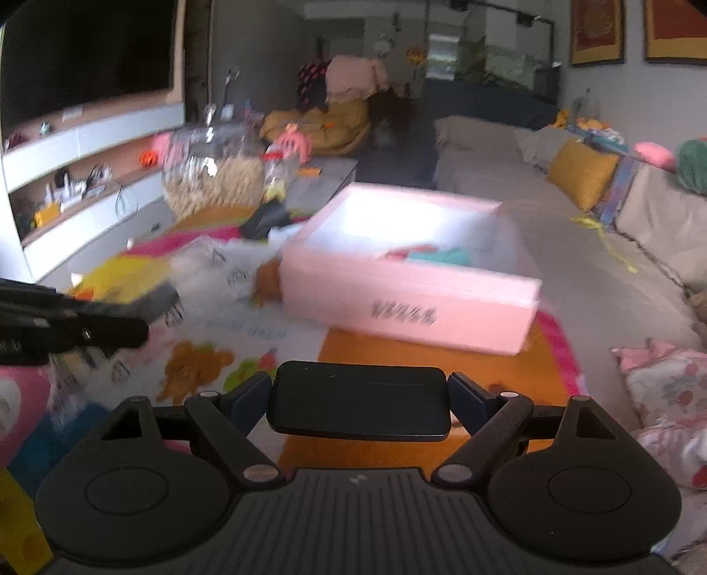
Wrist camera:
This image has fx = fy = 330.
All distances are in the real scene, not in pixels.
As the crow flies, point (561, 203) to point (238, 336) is 1.185m.
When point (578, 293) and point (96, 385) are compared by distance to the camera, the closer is point (96, 385).
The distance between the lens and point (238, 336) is 0.260m.
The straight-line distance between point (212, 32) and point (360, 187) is 3.180m.
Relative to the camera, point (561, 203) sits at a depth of 1.003m.
